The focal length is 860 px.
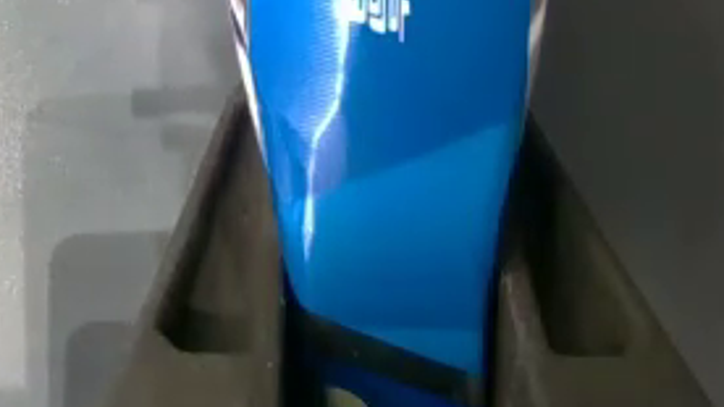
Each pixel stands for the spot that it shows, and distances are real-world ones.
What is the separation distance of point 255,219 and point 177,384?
0.072ft

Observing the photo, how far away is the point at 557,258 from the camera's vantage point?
0.094 m

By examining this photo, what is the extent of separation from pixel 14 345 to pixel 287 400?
0.256 ft

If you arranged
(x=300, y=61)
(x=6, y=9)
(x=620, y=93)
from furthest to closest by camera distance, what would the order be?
(x=620, y=93)
(x=6, y=9)
(x=300, y=61)

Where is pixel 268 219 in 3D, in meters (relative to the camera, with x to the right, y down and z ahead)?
(-0.010, 0.002, 0.094)

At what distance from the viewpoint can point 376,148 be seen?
0.079 meters

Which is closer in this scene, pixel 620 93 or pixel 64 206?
pixel 64 206

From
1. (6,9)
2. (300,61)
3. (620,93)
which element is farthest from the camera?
(620,93)

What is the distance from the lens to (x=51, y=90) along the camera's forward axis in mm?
145

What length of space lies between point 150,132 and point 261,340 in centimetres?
7.6

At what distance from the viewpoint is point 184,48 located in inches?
6.00

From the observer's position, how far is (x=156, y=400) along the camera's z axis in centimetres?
7.8

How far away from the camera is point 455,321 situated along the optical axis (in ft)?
0.287

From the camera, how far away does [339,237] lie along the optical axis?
8.3 cm

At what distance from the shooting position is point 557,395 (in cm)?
7.8

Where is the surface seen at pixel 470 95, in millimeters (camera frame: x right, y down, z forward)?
(10, -10, 78)

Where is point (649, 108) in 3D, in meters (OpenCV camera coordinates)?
(0.062, -0.021, 0.193)

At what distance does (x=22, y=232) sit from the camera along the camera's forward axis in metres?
0.146

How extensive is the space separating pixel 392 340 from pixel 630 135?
12.0 centimetres

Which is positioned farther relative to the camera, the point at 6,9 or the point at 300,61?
the point at 6,9

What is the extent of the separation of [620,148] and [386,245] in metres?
0.120

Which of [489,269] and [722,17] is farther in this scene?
[722,17]
